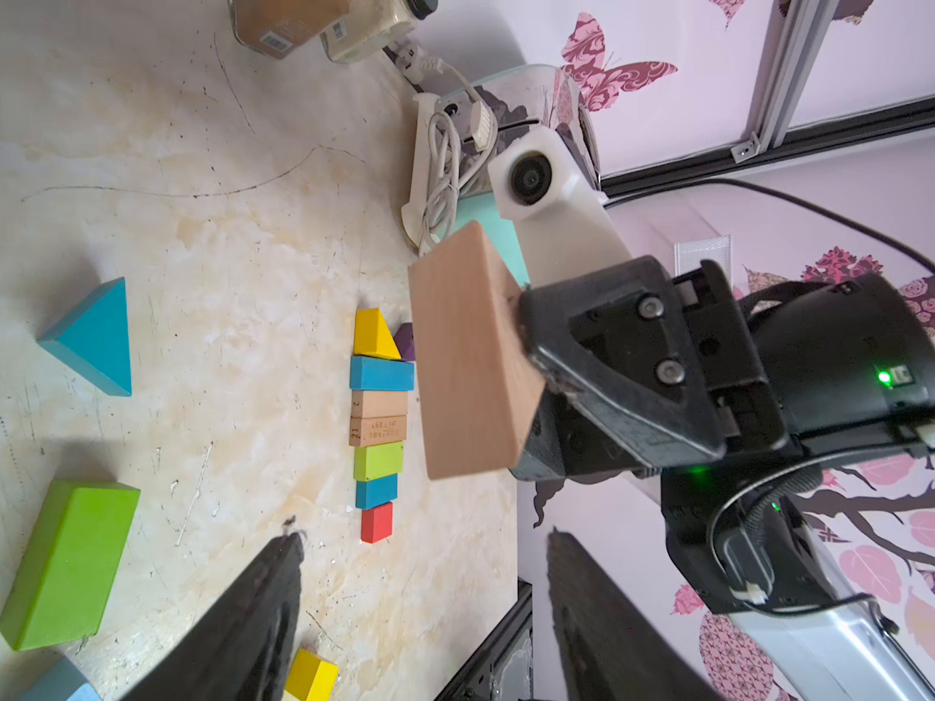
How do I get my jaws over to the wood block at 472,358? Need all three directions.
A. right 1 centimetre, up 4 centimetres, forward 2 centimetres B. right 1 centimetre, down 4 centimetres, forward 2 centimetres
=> A.
